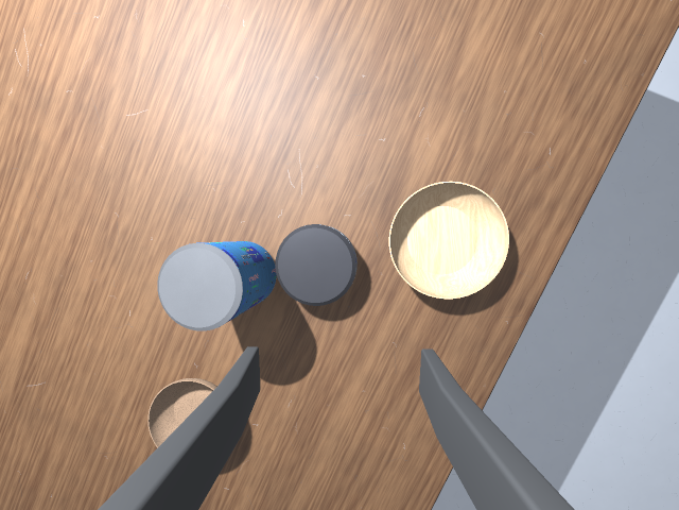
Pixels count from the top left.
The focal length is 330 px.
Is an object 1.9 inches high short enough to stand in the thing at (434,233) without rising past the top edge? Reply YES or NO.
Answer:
NO
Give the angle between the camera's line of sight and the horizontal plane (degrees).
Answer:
~84 deg
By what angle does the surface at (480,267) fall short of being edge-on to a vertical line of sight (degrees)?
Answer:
~47 deg
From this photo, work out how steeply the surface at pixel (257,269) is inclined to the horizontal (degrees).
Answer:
~90 deg
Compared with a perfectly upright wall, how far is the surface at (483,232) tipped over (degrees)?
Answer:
~54 deg
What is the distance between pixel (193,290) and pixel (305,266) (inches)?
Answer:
~4.3 inches
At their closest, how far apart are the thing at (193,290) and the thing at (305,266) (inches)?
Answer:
~0.3 inches
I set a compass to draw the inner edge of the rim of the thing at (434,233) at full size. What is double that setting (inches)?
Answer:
~4.5 inches
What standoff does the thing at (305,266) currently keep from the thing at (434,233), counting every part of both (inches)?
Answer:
~1.4 inches
